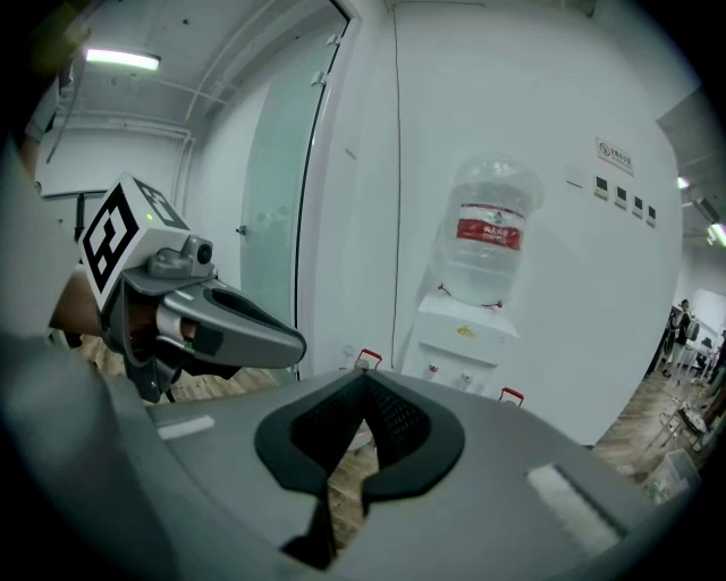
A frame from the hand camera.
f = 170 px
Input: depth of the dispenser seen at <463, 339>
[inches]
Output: 16.3 in
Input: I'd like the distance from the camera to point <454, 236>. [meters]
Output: 0.448 m
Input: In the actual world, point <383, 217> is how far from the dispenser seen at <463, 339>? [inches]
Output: 22.8 in
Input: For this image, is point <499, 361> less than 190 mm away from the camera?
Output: no
